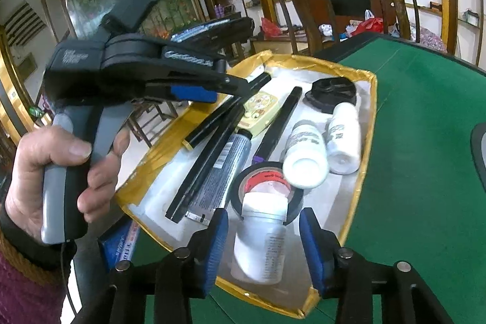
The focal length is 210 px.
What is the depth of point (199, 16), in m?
2.21
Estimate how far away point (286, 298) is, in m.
0.12
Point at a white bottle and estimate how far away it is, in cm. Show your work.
Location: (305, 167)
Endpoints: (286, 151), (326, 158)
Apparent size = √((326 − 286)² + (158 − 151)²) = 41 px
True size ≈ 3.1 cm
Depth = focal length × true size ÷ apparent size = 210 × 3.1 ÷ 41 = 15.9 cm
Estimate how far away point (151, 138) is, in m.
1.62
